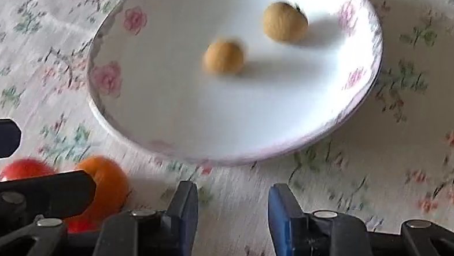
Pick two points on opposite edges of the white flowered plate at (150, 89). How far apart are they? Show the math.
Real size: about 18.1 cm
Edge pixels: (88, 60), (380, 60)
Apparent size = 380 - 88 = 292 px
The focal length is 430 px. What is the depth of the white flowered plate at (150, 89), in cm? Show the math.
Depth = focal length * real size / apparent size = 430 * 18.1 / 292 = 26.7 cm
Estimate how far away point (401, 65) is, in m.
0.273
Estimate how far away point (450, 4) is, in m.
0.302
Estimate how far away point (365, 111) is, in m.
0.256
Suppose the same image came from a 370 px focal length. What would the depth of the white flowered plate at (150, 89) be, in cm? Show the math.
Depth = focal length * real size / apparent size = 370 * 18.1 / 292 = 22.9 cm
